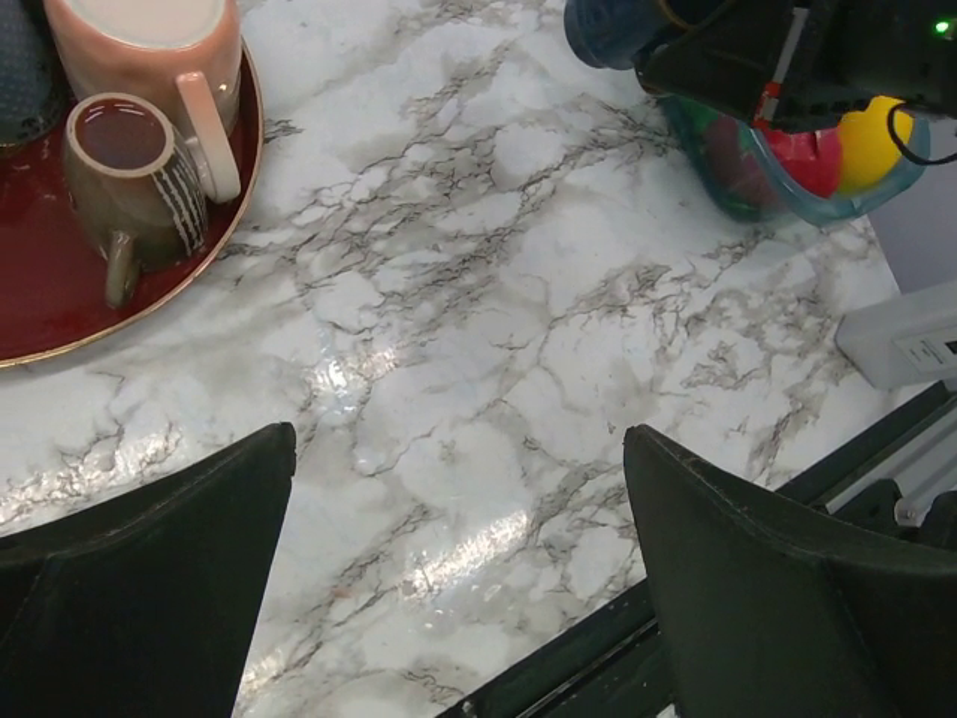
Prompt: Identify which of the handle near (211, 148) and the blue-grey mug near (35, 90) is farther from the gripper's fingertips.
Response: the blue-grey mug

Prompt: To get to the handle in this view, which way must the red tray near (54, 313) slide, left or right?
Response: right

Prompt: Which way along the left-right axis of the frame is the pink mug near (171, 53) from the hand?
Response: left

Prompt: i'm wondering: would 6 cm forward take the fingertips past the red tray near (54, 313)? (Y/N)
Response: N

